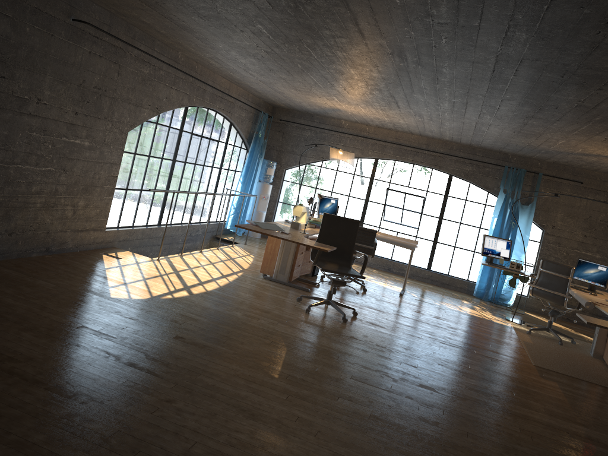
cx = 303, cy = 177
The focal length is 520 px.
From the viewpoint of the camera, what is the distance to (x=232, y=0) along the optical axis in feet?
12.9

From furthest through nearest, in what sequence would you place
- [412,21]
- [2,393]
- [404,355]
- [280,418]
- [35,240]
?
[35,240], [404,355], [412,21], [280,418], [2,393]

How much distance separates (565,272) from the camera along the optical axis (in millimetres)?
6768

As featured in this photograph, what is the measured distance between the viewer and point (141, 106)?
20.2 ft

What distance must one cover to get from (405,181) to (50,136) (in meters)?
19.3

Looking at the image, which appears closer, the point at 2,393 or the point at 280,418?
the point at 2,393

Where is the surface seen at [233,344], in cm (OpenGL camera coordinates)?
(-54, -126, -396)

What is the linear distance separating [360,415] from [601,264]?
5.12 meters

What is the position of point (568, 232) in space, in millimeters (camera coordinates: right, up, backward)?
(4384, -918, -8686)

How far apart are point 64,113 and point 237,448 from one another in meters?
3.70

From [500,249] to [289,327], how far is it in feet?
13.6

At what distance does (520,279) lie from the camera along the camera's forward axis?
8513 millimetres

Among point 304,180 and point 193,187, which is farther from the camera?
point 304,180

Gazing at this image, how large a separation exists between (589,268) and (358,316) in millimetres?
3493

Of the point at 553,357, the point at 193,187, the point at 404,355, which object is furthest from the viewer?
the point at 193,187

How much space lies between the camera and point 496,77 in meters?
4.32

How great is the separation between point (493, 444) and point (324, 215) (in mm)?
2938

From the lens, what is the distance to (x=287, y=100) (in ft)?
28.8

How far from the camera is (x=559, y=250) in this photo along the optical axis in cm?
871

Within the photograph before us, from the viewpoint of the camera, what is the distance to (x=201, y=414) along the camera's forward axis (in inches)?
110

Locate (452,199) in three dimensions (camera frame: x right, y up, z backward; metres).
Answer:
(5.95, -0.88, -20.97)

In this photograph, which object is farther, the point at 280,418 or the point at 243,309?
the point at 243,309

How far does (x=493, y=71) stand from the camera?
4170 mm
